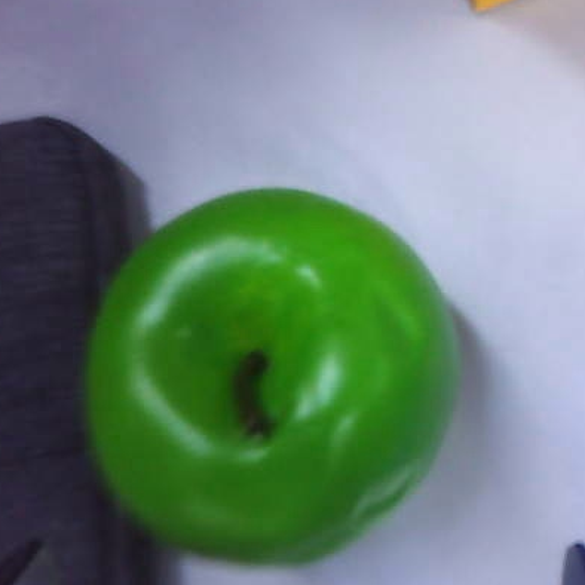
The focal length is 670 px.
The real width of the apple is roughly 2.9 in.
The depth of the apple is 4.9 in.
